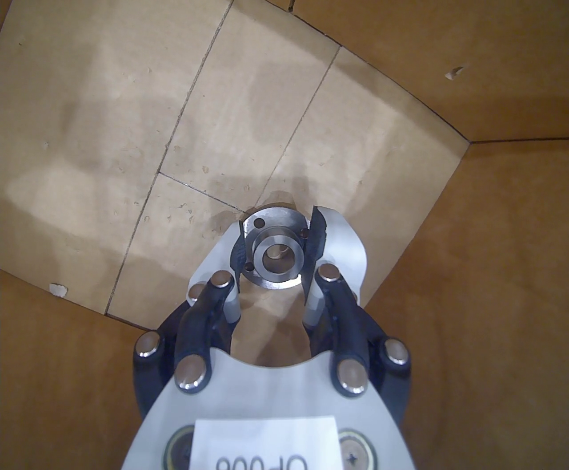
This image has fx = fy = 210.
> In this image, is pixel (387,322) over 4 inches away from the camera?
yes
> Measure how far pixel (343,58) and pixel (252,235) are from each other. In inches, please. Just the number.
4.4
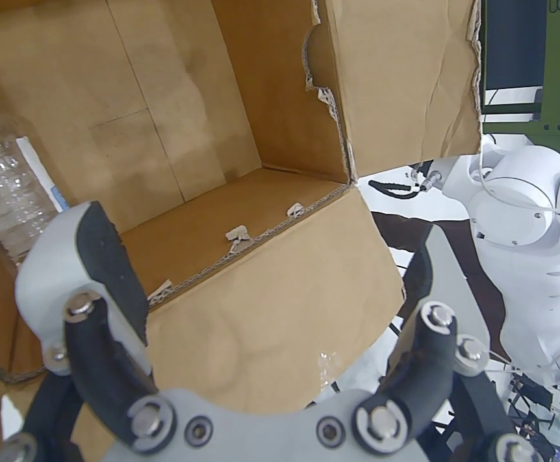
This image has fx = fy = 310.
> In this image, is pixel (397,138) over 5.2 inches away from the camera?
yes
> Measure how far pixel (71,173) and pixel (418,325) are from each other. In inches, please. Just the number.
12.7
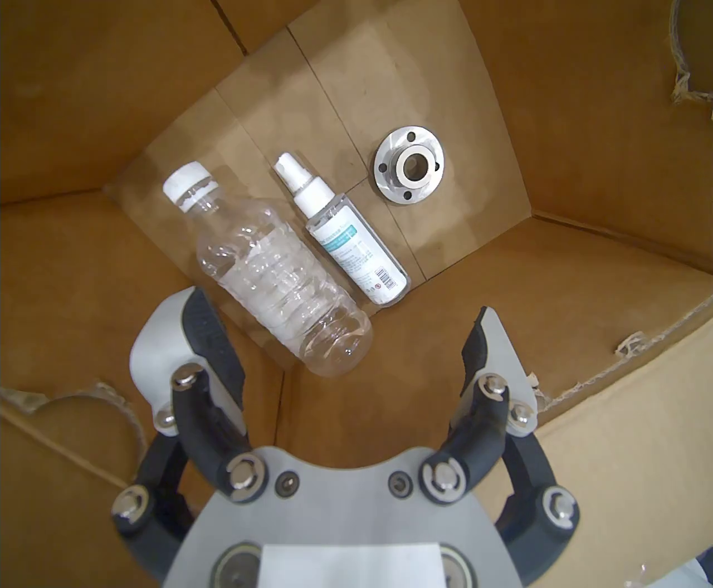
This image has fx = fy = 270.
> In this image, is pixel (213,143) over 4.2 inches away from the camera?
yes
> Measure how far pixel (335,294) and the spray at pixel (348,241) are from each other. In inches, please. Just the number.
1.7
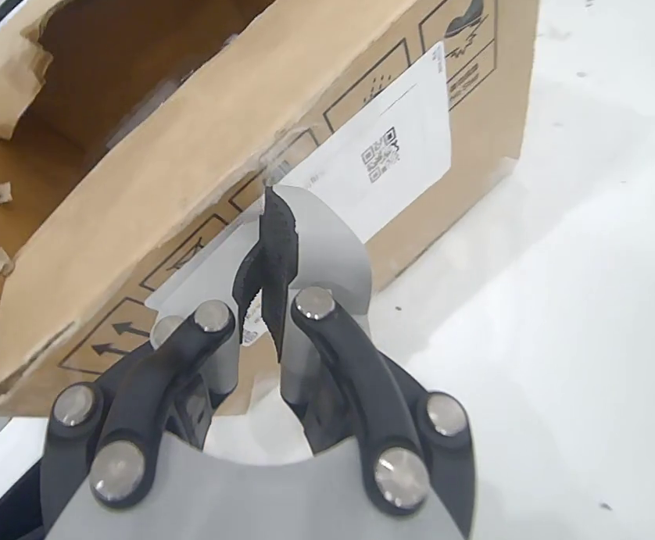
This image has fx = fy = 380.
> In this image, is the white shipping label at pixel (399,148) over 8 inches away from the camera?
no
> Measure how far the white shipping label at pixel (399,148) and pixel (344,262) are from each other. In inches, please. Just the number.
2.8
